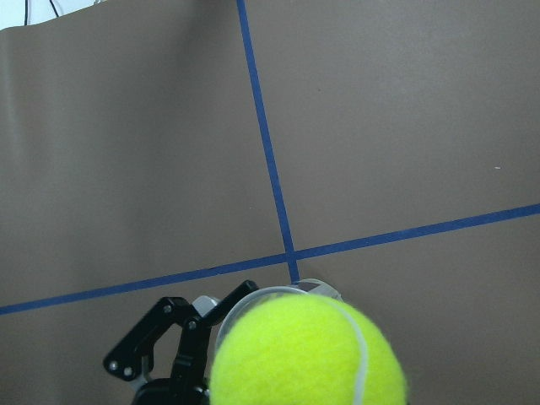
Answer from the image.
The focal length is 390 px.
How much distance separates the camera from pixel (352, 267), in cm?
42.3 cm.
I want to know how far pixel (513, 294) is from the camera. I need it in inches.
15.2 in.
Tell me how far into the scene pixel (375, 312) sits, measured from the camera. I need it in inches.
16.1 in.
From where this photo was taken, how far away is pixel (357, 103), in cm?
45.1 cm.
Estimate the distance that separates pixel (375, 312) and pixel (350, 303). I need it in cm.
2.7 cm.
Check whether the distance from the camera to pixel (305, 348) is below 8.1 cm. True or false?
False.
